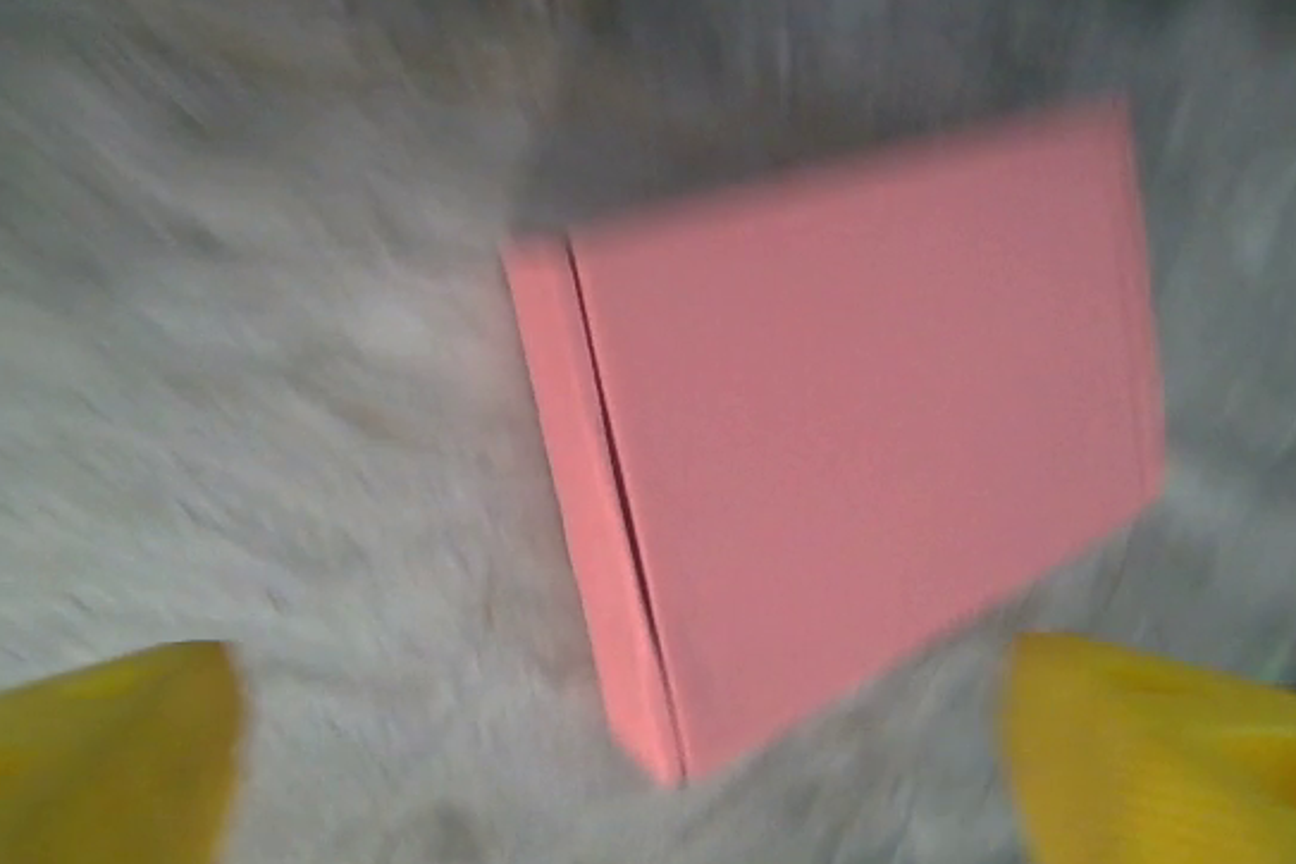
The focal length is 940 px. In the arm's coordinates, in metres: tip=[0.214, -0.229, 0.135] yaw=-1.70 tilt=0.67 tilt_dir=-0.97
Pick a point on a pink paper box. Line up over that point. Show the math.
Pink paper box: at (848, 397)
Spot straight below the gripper: (321, 490)
Offset right in the image ~ 0.120 m
Offset up in the image ~ 0.017 m
Image right, in the arm's axes = (cos(yaw), sin(yaw)) = (cos(-1.70), sin(-1.70)) = (-0.129, -0.992)
Image up, in the arm's axes = (-sin(yaw), cos(yaw)) = (0.992, -0.129)
Move = offset right * image right + offset up * image up = 0.120 * (-0.129, -0.992) + 0.017 * (0.992, -0.129) = (0.001, -0.121) m
Goal = tip + move = (0.214, -0.229) + (0.001, -0.121) = (0.215, -0.350) m
Distance to move = sqrt(0.001**2 + (-0.121)**2) = 0.121 m
Lined up already (within 0.02 m)? 0.121 >= 0.02, so no
